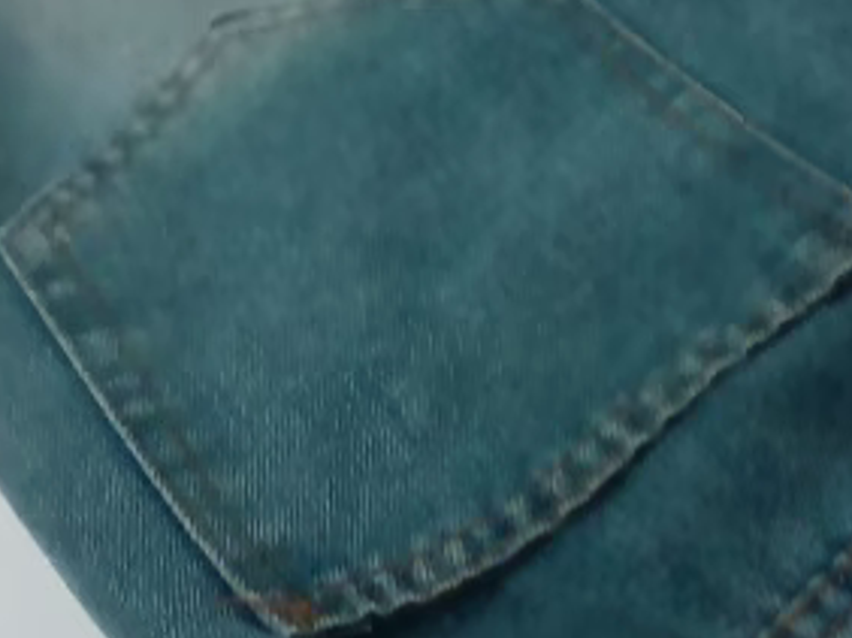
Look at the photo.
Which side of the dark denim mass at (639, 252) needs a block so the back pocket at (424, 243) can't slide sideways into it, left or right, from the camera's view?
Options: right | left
left
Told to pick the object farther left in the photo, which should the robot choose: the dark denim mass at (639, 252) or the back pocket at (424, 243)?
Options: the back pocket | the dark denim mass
the back pocket
